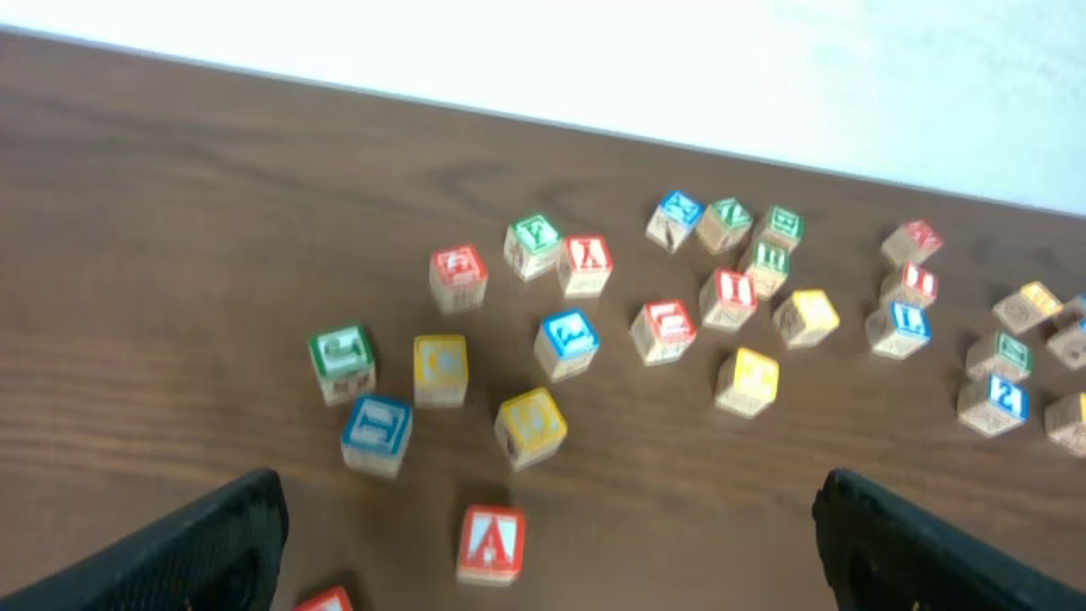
Quick check: width of the yellow-topped cube at column 438, row 348? Reply in plain English.
The width of the yellow-topped cube at column 438, row 348 is 0.030 metres.
For my lab report, what is the width of the yellow cube at column 749, row 375? Reply in plain English.
The real-world width of the yellow cube at column 749, row 375 is close to 0.039 metres.
Guess how far the yellow cube at column 749, row 375 is from the lens. Reply in plain English.
The yellow cube at column 749, row 375 is at a depth of 0.362 metres.
Work out how long the yellow-topped cube at column 438, row 348 is. Reply in plain English.
The true length of the yellow-topped cube at column 438, row 348, not its pixel size, is 0.044 metres.
